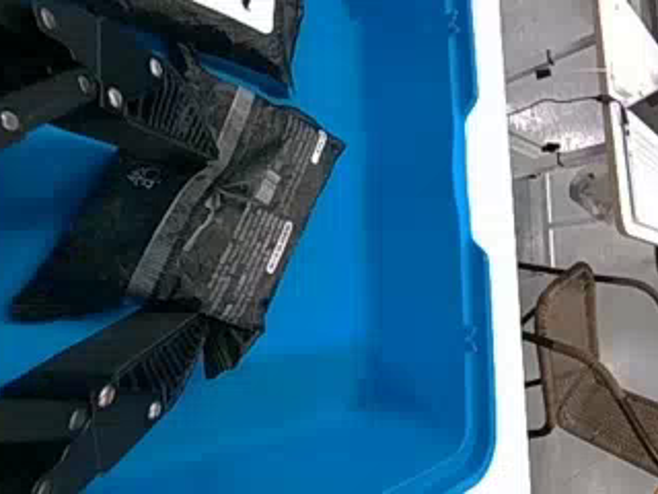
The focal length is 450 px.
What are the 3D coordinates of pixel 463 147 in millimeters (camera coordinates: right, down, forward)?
(76, -56, 246)

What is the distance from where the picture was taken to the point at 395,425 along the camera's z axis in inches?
10.14

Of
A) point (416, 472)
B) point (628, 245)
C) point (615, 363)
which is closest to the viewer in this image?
point (416, 472)

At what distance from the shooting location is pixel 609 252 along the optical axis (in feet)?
8.53

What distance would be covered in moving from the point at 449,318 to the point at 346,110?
5.80 inches

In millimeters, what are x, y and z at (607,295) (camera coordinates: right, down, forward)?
(1725, 300, 2623)

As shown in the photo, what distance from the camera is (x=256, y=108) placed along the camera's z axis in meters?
0.19

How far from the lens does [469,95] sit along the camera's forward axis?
9.66 inches

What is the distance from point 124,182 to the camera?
0.611 ft

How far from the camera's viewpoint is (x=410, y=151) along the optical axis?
0.875 ft

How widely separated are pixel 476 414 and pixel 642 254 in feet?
11.74

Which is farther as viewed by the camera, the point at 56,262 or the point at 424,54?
the point at 424,54

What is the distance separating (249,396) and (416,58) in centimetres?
21.6

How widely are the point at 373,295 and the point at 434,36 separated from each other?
0.16 metres

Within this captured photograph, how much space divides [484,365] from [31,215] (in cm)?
22.0

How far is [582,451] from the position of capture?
2.15 metres

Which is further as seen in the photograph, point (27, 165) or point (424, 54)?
point (424, 54)

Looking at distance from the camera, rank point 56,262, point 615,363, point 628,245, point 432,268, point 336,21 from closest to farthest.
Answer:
1. point 56,262
2. point 432,268
3. point 336,21
4. point 615,363
5. point 628,245

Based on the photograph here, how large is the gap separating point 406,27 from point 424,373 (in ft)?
0.69

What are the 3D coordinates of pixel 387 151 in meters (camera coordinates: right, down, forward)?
(0.038, -0.061, 0.281)

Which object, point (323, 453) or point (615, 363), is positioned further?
point (615, 363)

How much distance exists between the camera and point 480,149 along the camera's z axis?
0.38 metres

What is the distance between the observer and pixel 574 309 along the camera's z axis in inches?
48.05
